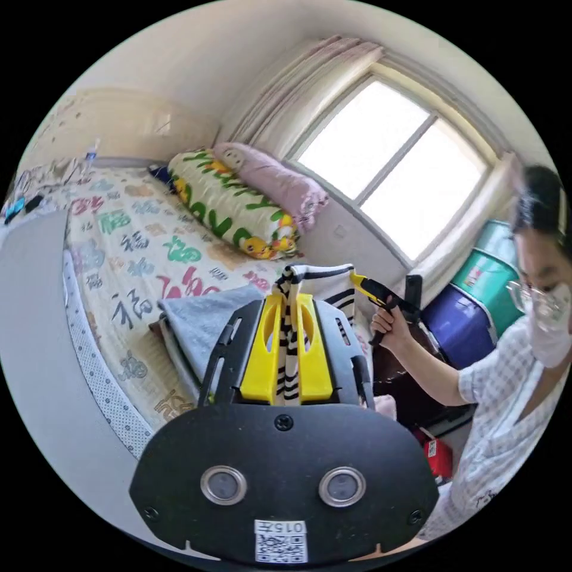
nearest to cam (the point at (302, 192)|the point at (362, 155)) = the point at (302, 192)
range to the point at (169, 283) = 42.9 centimetres
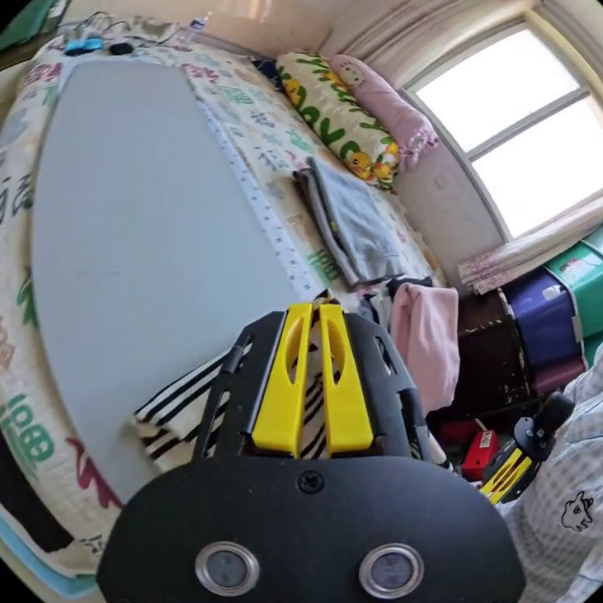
nearest to cam (the point at (249, 389)|the point at (414, 186)) = the point at (249, 389)
range to the point at (435, 170) = 131.3 centimetres
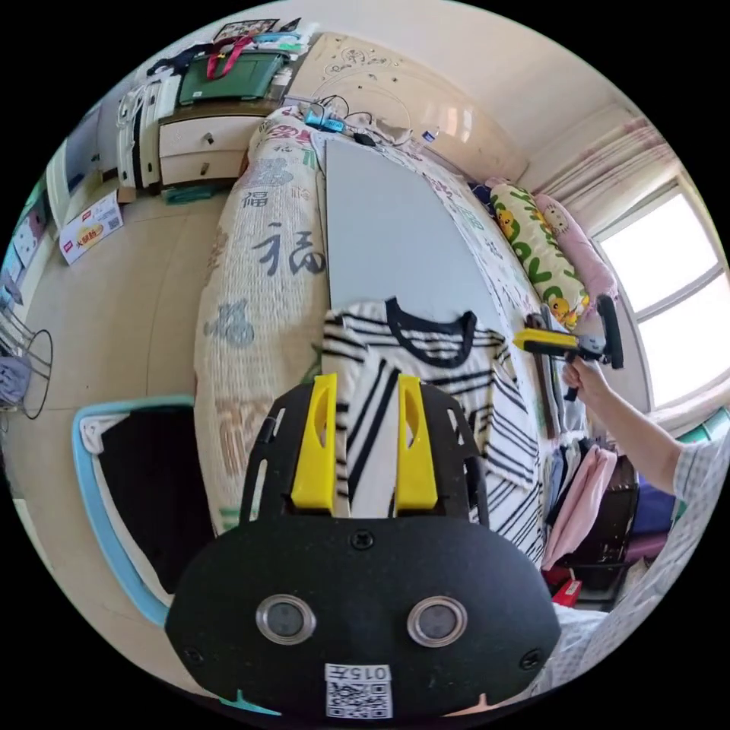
nearest to cam (the point at (216, 288)|the point at (353, 211)) = the point at (216, 288)
range to the point at (350, 198) = 37.4 centimetres
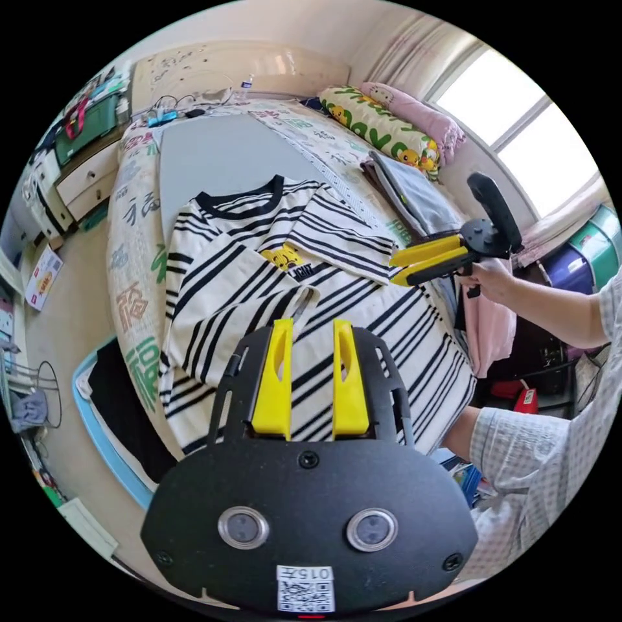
nearest to cam (the point at (386, 200)|the point at (287, 194)) = the point at (287, 194)
range to the point at (411, 192) = 49.2 centimetres
